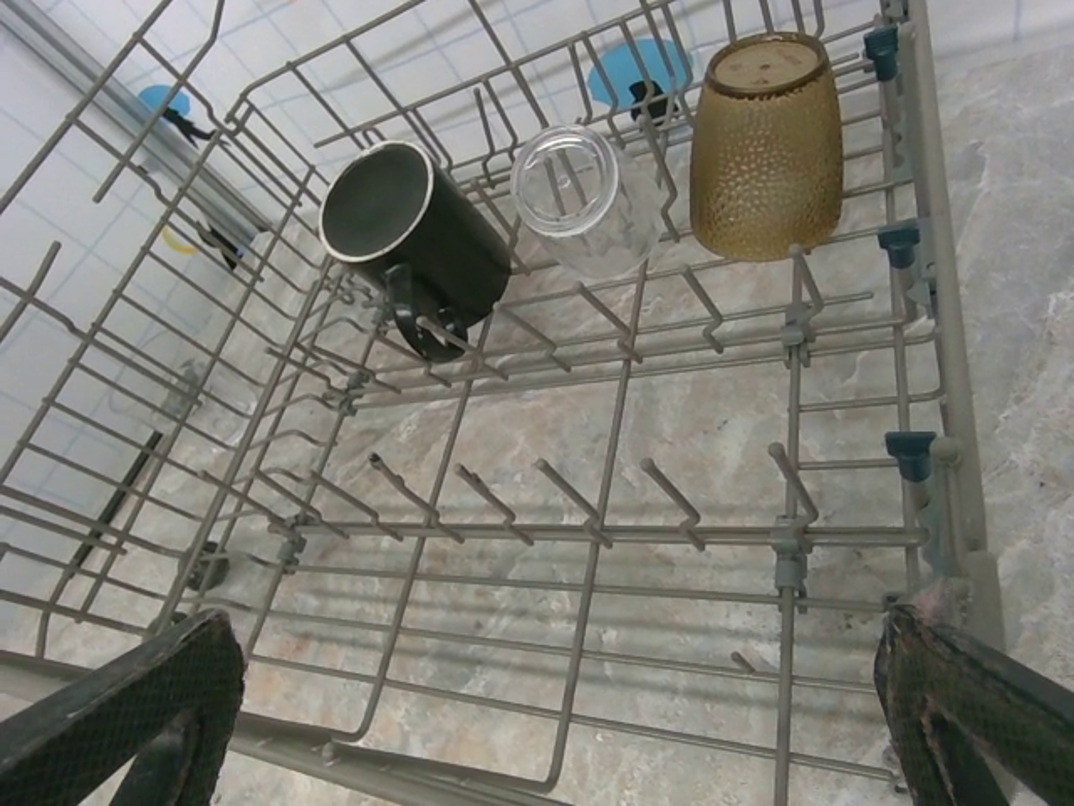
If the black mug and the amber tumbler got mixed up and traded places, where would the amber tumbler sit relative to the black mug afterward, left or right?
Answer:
left
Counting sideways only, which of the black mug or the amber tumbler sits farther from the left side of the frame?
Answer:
the amber tumbler
